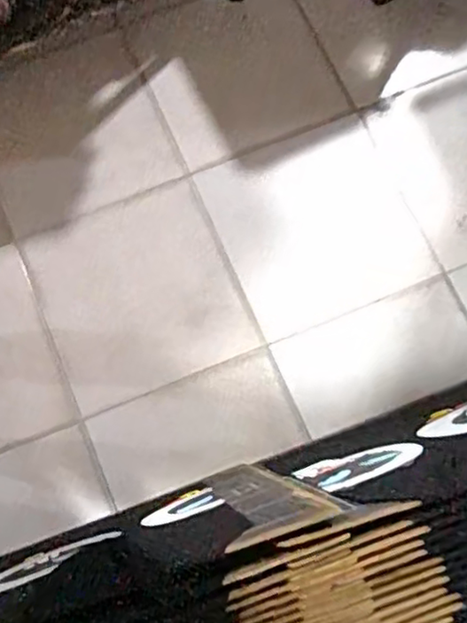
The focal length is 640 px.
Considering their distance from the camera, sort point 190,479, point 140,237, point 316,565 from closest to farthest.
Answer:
point 316,565 < point 190,479 < point 140,237

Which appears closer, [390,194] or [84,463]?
[84,463]

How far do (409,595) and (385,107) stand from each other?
1.091 meters

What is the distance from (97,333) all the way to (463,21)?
116.6 cm

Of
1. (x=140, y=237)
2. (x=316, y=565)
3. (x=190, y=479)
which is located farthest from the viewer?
(x=140, y=237)

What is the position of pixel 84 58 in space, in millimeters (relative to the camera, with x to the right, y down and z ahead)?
(-344, -584, 1400)

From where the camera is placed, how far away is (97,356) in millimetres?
1294

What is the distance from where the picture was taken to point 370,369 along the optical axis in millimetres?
1352

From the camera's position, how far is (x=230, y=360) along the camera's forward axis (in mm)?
1308

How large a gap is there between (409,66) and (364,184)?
34.2cm

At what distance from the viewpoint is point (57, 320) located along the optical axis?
129.8 centimetres

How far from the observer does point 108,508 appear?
1.218m

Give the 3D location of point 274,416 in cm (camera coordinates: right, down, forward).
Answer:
(6.9, 20.0, 128.4)

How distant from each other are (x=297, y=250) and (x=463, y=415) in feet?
1.564

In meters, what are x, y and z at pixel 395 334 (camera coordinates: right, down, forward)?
(0.318, 0.042, 1.390)

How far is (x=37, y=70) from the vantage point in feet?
4.409

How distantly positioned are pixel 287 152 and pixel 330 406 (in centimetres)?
55.0

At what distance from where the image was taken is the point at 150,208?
4.562 feet

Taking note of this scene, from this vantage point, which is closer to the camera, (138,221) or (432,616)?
(432,616)

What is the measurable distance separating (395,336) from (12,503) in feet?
2.751

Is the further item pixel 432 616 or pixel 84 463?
pixel 84 463

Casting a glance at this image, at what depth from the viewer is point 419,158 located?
1474 mm

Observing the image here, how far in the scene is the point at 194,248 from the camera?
1.382 meters
